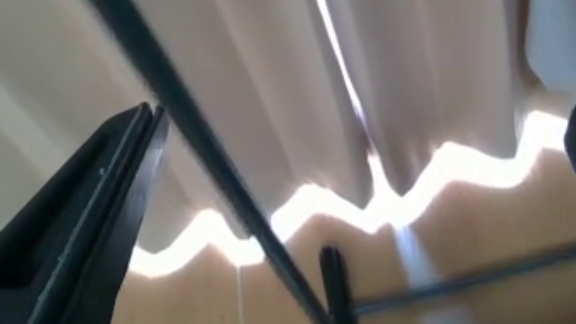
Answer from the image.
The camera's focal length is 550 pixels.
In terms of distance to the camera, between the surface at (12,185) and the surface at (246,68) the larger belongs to the surface at (12,185).
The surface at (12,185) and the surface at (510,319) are 0.692 m apart.
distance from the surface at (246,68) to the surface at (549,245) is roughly 0.505 m
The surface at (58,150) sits 0.694 m from the camera.
